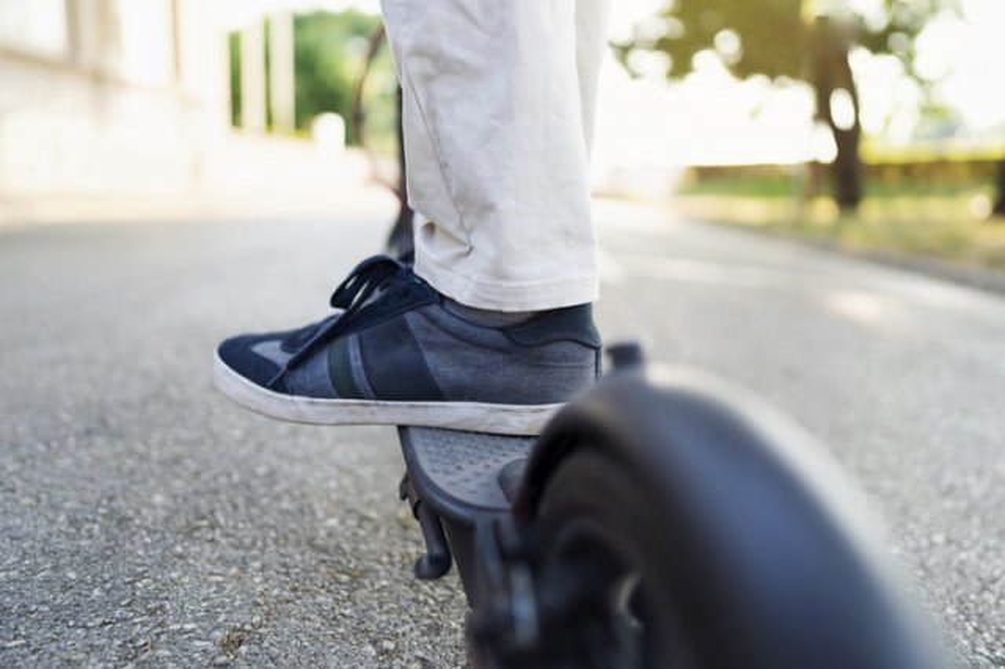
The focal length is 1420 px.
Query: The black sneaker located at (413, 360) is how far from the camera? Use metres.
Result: I'd say 1.067 m.
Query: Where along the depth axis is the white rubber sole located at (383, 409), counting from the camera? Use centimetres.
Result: 107.6 cm, roughly.
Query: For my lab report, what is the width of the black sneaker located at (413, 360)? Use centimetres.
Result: Approximately 11.6 cm.
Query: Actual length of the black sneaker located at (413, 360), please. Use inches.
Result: Somewhere around 11.4 in.
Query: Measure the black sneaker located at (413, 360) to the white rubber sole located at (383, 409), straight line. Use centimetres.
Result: Around 4.4 cm, point to point.
